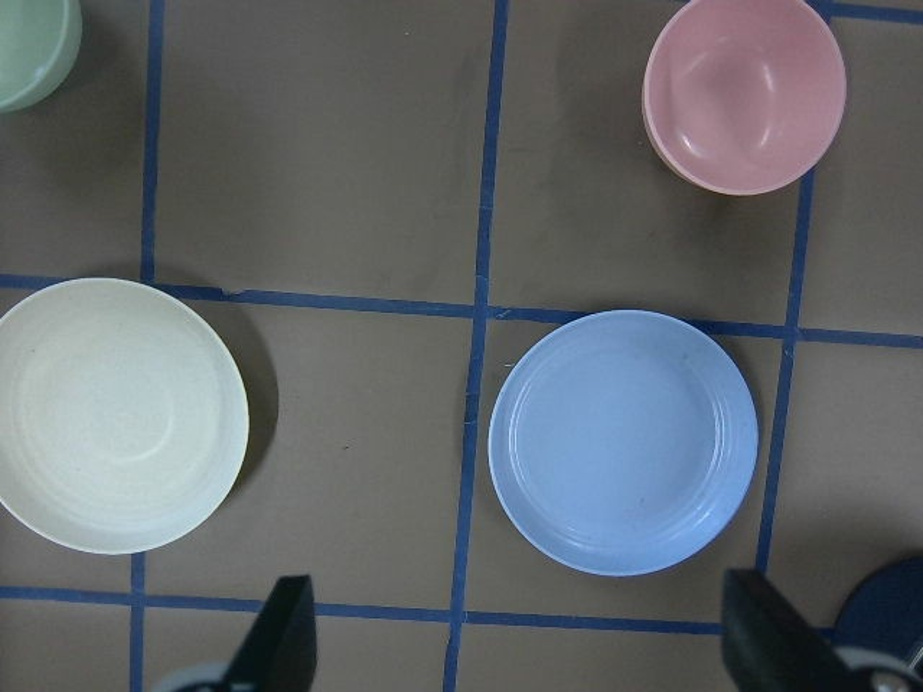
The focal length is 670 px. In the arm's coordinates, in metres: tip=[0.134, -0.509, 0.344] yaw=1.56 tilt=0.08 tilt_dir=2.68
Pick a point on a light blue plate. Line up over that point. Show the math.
Light blue plate: pixel (623, 441)
Spot straight below the gripper: (465, 405)
Gap right in the picture ≈ 0.120 m
Gap up in the picture ≈ -0.032 m
Picture right, in the arm's axes = (cos(yaw), sin(yaw)) = (cos(1.56), sin(1.56)) = (0.011, 1.000)
Picture up, in the arm's axes = (-sin(yaw), cos(yaw)) = (-1.000, 0.011)
Move = gap right × picture right + gap up × picture up = 0.120 × (0.011, 1.000) + (-0.032) × (-1.000, 0.011) = (0.033, 0.120) m
New position = tip + move = (0.134, -0.509) + (0.033, 0.120) = (0.167, -0.389) m
Length of the move = √(0.033² + 0.120²) = 0.124 m
Lined up before moving (within 0.02 m)? 0.124 ≥ 0.02, so no
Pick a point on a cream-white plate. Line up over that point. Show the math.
Cream-white plate: pixel (117, 417)
Spot straight below the gripper: (465, 405)
Gap right in the picture ≈ -0.258 m
Gap up in the picture ≈ -0.001 m
Picture right, in the arm's axes = (cos(yaw), sin(yaw)) = (cos(1.56), sin(1.56)) = (0.011, 1.000)
Picture up, in the arm's axes = (-sin(yaw), cos(yaw)) = (-1.000, 0.011)
Move = gap right × picture right + gap up × picture up = -0.258 × (0.011, 1.000) + (-0.001) × (-1.000, 0.011) = (-0.002, -0.258) m
New position = tip + move = (0.134, -0.509) + (-0.002, -0.258) = (0.132, -0.767) m
Length of the move = √((-0.002)² + (-0.258)²) = 0.258 m
Lined up before moving (within 0.02 m)? 0.258 ≥ 0.02, so no
